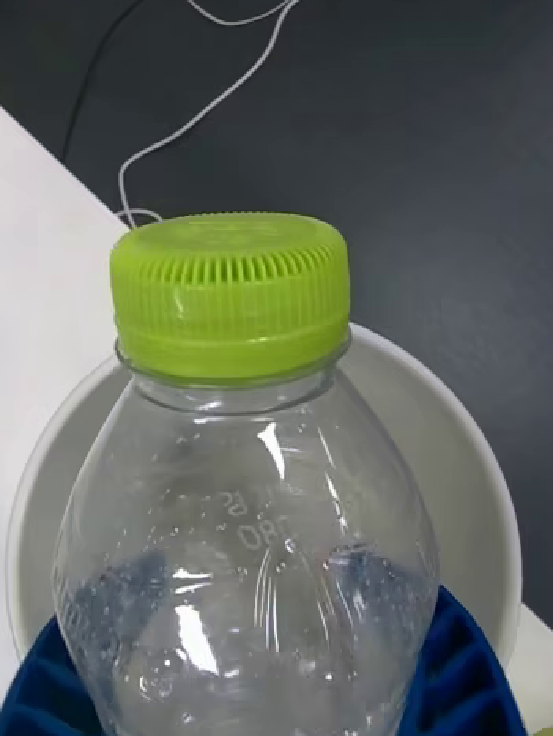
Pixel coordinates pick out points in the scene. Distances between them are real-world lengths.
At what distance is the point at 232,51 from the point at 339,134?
1.095ft

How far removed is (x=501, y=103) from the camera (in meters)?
1.32

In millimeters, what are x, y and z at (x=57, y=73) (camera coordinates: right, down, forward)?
(-513, -690, 1440)

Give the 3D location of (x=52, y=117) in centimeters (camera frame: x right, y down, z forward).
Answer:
(-51.4, -57.5, 141.2)

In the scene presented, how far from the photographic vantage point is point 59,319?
524 millimetres

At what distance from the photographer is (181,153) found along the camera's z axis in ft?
4.45

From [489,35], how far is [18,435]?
134.0cm

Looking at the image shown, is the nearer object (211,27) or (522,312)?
(522,312)

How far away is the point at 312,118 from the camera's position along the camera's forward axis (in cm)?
134.7

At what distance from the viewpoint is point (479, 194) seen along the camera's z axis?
4.170 feet

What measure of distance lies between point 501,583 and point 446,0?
4.899 feet

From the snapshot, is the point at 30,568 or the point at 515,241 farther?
the point at 515,241

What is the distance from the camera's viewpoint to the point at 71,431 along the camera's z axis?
27.1 centimetres

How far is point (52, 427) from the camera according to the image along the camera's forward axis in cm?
26.4

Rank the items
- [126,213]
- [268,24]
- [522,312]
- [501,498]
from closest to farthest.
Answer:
[501,498] → [522,312] → [126,213] → [268,24]

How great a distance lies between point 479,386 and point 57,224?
2.860 feet

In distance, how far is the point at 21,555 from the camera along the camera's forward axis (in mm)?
258

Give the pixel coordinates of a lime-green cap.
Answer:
(230, 293)
